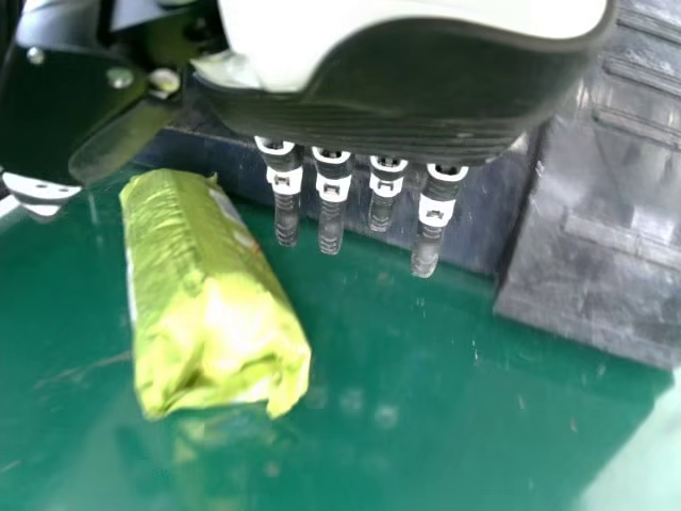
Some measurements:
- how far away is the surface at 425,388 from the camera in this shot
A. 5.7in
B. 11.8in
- A
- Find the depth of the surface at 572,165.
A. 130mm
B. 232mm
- A
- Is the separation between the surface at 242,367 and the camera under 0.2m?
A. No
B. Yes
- B
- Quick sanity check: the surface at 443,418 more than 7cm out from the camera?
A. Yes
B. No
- A
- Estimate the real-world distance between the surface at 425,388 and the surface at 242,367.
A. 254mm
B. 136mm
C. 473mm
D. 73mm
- D
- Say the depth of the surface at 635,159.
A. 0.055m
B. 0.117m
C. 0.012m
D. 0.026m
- B
